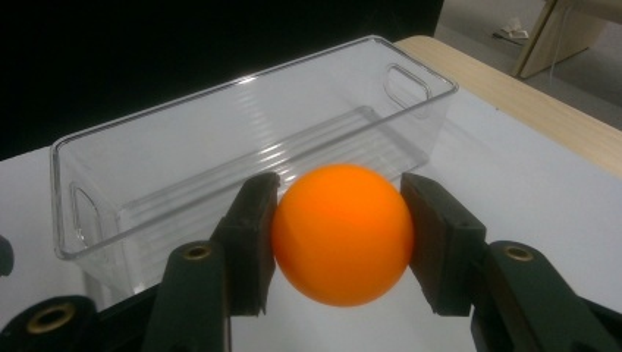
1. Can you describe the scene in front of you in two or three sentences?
My dark gripper fingers are holding a smooth orange ball. Behind it, an empty clear plastic bin with a handle opening at each end sits on a white surface with a light wood edge. The area beyond is dark on the left, with a grey floor and part of some wooden furniture at the upper right.
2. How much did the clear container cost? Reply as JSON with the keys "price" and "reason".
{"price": null, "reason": "I can't tell what the container cost from a photo."}
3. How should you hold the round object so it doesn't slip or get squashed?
Gently but firmly, centred between both fingers.
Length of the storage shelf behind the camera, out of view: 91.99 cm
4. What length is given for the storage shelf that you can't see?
The storage shelf's length is given as 91.99 cm.
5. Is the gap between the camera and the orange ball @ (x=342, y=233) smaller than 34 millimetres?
nope
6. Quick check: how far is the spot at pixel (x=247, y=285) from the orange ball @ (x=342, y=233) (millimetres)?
about 23 millimetres
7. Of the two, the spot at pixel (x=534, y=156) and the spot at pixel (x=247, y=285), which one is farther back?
the spot at pixel (x=534, y=156)
